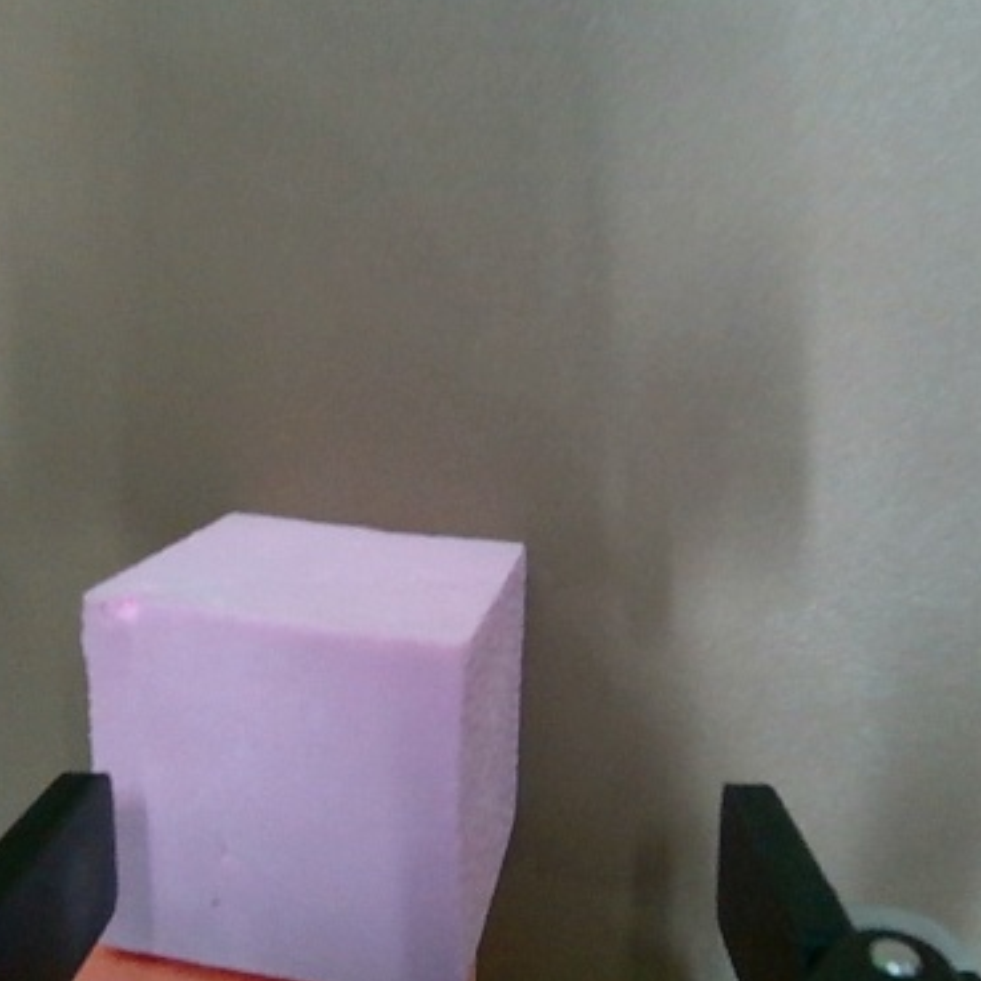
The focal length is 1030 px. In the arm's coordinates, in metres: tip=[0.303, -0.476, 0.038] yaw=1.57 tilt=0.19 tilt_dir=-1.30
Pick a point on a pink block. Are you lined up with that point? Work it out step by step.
Pink block: at (301, 796)
Going straight down, the gripper lands at: (419, 837)
Offset right in the image ≈ -0.015 m
Offset up in the image ≈ 0.012 m
Image right, in the arm's axes = (cos(yaw), sin(yaw)) = (cos(1.57), sin(1.57)) = (0.001, 1.000)
Image up, in the arm's axes = (-sin(yaw), cos(yaw)) = (-1.000, 0.001)
Move = offset right * image right + offset up * image up = -0.015 * (0.001, 1.000) + 0.012 * (-1.000, 0.001) = (-0.012, -0.015) m
Goal = tip + move = (0.303, -0.476) + (-0.012, -0.015) = (0.291, -0.491) m
Distance to move = sqrt((-0.012)^2 + (-0.015)^2) = 0.019 m
Lined up (within 0.02 m)? 0.019 < 0.02, so yes
